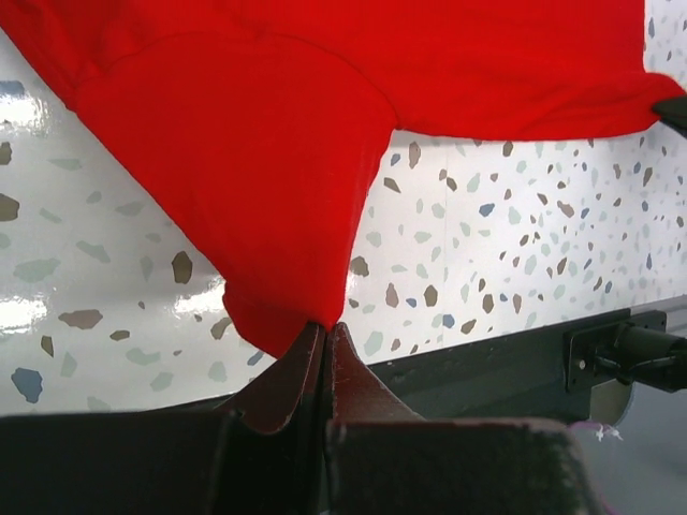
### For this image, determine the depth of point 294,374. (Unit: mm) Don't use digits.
Ninety-four millimetres.

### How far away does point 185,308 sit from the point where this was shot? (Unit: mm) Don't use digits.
Two hundred sixty-six millimetres.

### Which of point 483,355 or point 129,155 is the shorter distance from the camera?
Point 129,155.

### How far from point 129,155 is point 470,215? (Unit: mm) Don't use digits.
Two hundred seventy-one millimetres.

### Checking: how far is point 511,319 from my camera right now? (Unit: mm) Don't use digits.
Four hundred fourteen millimetres.

